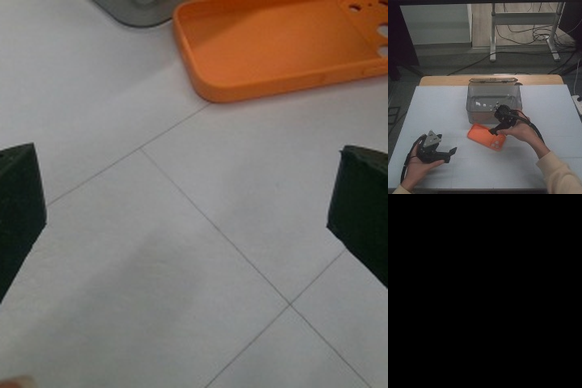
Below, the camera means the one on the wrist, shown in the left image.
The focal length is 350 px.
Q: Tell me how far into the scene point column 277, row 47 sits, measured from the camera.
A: 20.6 centimetres.
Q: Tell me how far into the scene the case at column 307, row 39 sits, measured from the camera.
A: 21.1 centimetres.
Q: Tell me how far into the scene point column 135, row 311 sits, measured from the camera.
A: 12.7 centimetres.
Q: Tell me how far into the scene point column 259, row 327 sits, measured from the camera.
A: 12.9 centimetres.
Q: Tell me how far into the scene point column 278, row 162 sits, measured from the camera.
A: 16.8 centimetres.
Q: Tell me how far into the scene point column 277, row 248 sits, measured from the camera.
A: 14.6 centimetres.
